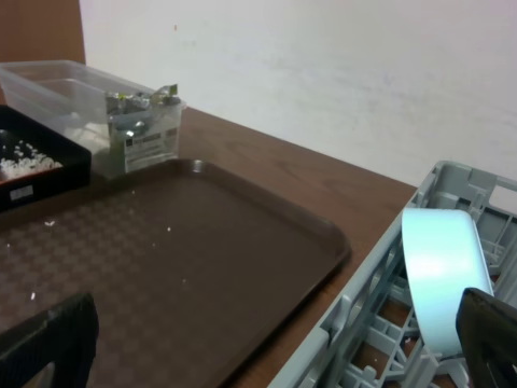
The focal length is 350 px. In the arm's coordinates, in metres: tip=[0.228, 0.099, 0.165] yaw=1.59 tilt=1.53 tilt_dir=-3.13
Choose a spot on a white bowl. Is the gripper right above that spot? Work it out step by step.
White bowl: pixel (442, 248)
Going straight down, the gripper lands: below the picture
Offset right in the picture ≈ 0.116 m
Offset up in the picture ≈ 0.126 m
Picture right, in the arm's axes = (cos(yaw), sin(yaw)) = (cos(1.59), sin(1.59)) = (-0.019, 1.000)
Picture up, in the arm's axes = (-sin(yaw), cos(yaw)) = (-1.000, -0.019)
Move = offset right × picture right + offset up × picture up = 0.116 × (-0.019, 1.000) + 0.126 × (-1.000, -0.019) = (-0.128, 0.114) m
Target = tip + move = (0.228, 0.099) + (-0.128, 0.114) = (0.100, 0.213) m
Distance to move = √((-0.128)² + 0.114²) = 0.171 m
Lined up (within 0.02 m)? 0.171 ≥ 0.02, so no
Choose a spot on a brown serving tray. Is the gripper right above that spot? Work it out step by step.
Brown serving tray: pixel (198, 257)
Going straight down, the gripper lands: below the picture
Offset right in the picture ≈ -0.069 m
Offset up in the picture ≈ 0.228 m
Picture right, in the arm's axes = (cos(yaw), sin(yaw)) = (cos(1.59), sin(1.59)) = (-0.019, 1.000)
Picture up, in the arm's axes = (-sin(yaw), cos(yaw)) = (-1.000, -0.019)
Move = offset right × picture right + offset up × picture up = -0.069 × (-0.019, 1.000) + 0.228 × (-1.000, -0.019) = (-0.227, -0.073) m
Target = tip + move = (0.228, 0.099) + (-0.227, -0.073) = (0.001, 0.026) m
Distance to move = √((-0.227)² + (-0.073)²) = 0.238 m
Lined up (within 0.02 m)? 0.238 ≥ 0.02, so no
